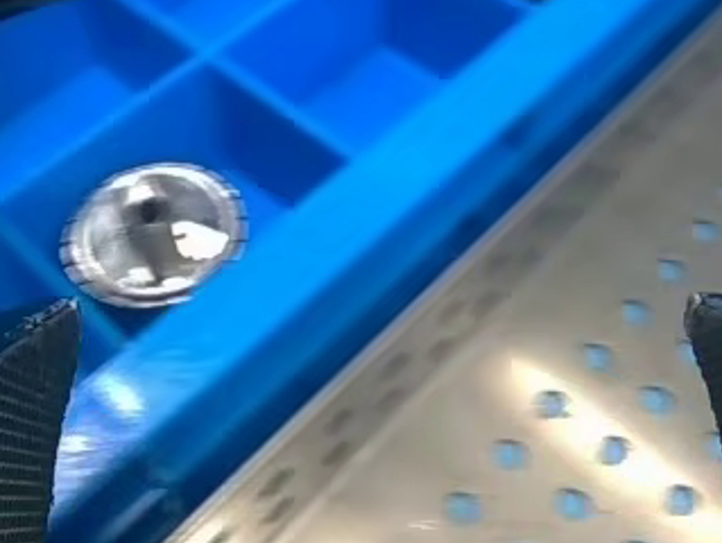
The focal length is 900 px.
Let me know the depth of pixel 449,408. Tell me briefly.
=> I'd estimate 19.3 cm.
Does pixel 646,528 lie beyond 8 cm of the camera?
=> yep
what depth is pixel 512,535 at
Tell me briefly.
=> Close to 18.0 cm.
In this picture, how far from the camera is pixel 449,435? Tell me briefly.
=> 19.0 cm.
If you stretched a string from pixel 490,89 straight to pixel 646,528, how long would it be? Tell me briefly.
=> Looks like 9.3 cm.
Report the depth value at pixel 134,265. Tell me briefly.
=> The camera is 18.8 cm from pixel 134,265.
